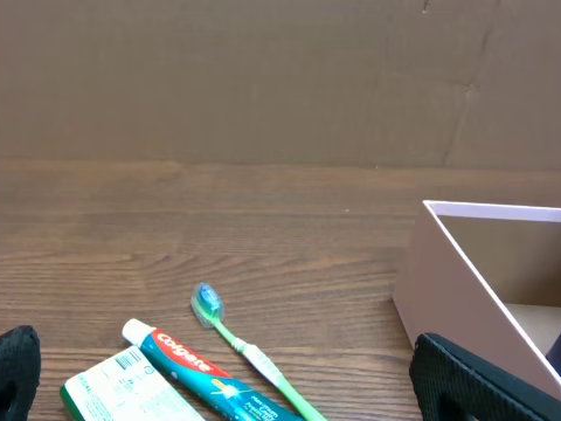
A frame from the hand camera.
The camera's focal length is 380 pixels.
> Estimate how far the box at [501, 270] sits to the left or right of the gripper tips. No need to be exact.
right by 24 cm
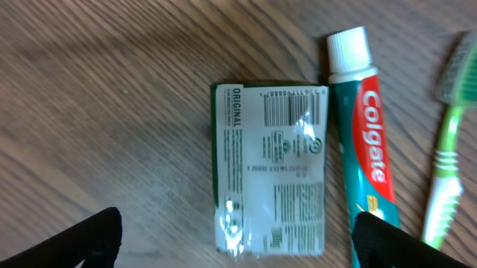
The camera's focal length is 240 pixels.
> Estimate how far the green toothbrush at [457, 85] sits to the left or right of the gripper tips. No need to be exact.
right by 11 cm
